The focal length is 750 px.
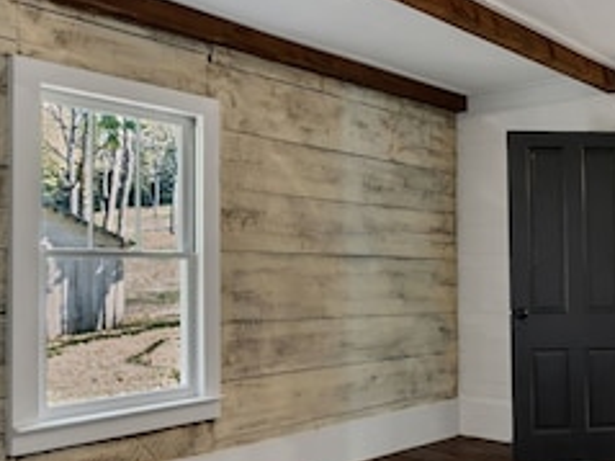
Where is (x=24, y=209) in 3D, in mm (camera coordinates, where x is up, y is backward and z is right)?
(68, -3514, -1126)

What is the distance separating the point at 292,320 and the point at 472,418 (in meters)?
1.72

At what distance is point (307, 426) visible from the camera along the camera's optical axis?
4.50 metres

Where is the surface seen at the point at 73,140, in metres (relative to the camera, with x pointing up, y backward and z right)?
(0.40, -3.83, -1.02)

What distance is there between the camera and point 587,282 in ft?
14.6

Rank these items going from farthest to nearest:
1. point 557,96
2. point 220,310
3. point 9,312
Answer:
point 557,96, point 220,310, point 9,312

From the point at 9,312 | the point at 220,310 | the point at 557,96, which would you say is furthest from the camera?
the point at 557,96

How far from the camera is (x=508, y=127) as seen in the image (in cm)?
521

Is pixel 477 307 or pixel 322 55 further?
pixel 477 307

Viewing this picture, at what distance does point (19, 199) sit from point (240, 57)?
143cm

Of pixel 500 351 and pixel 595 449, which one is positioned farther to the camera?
pixel 500 351

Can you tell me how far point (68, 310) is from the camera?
3743 mm

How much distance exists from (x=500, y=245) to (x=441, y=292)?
1.80 ft

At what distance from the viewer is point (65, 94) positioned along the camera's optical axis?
3.75 metres

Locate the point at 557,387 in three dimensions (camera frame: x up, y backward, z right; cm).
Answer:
(-99, -445, 157)

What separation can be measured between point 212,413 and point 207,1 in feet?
6.68

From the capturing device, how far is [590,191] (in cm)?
448

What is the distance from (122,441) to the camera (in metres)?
3.76

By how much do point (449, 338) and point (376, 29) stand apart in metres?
2.36

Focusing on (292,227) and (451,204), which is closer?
(292,227)

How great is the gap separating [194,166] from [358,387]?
172 cm

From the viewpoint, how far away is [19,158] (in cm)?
351

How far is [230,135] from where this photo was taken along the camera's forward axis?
426 cm
